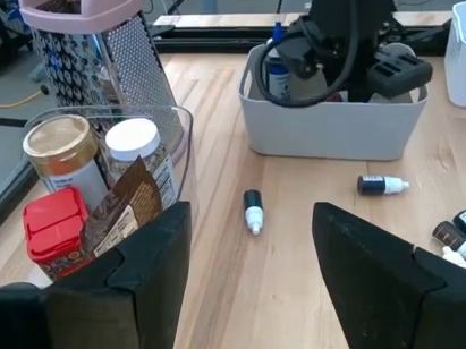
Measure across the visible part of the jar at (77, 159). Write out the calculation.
True span ≈ 5.3 cm
Endpoints: (42, 179), (98, 148)
Apparent span = sqrt((98 - 42)^2 + (179 - 148)^2) = 64 px
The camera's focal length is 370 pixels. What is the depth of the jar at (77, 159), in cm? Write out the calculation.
Distance from the camera = focal length * true span / apparent span = 370 * 5.3 / 64 = 30.6 cm
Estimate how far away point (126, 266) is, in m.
0.067
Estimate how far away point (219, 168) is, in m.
0.432
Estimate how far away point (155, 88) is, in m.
0.396
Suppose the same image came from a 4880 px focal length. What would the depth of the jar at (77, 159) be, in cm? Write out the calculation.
Distance from the camera = focal length * true span / apparent span = 4880 * 5.3 / 64 = 404.1 cm
